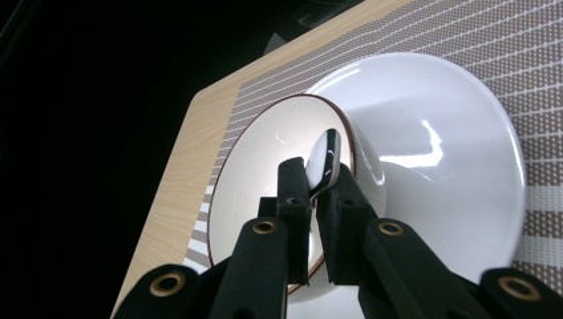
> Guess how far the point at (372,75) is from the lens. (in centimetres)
approximately 20.8 centimetres
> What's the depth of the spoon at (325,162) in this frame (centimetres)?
approximately 8.7 centimetres
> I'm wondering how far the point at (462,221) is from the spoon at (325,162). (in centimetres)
approximately 9.7 centimetres
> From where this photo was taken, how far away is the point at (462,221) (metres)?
approximately 0.141 metres
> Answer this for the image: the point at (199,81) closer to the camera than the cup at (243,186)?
no
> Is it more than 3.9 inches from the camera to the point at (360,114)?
yes
